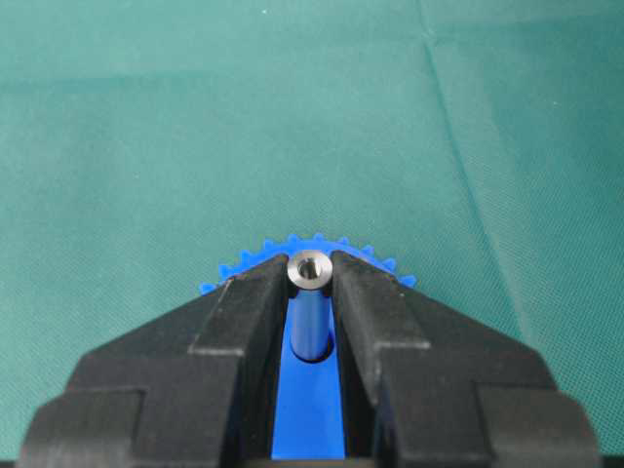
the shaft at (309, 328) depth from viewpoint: 6.7 in
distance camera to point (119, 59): 11.1 in
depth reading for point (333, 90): 10.8 in
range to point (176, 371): 3.2 in
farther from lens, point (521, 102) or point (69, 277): Point (521, 102)
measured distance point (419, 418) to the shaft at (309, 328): 3.8 in
